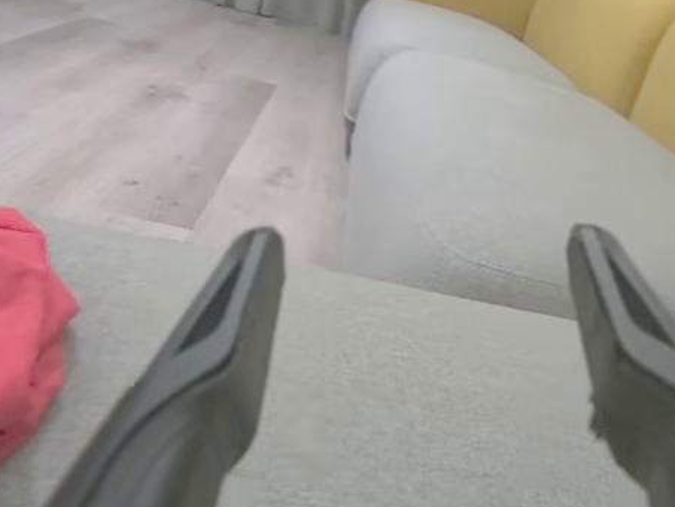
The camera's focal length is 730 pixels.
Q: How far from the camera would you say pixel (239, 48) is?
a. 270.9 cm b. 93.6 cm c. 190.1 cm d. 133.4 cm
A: a.
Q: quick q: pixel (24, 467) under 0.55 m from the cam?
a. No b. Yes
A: b.
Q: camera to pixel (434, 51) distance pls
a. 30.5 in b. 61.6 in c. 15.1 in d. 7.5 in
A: b.
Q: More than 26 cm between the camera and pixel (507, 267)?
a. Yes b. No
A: a.
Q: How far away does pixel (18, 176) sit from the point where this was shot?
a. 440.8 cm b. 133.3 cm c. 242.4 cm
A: b.
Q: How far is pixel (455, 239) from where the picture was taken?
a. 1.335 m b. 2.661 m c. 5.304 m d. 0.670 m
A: d.
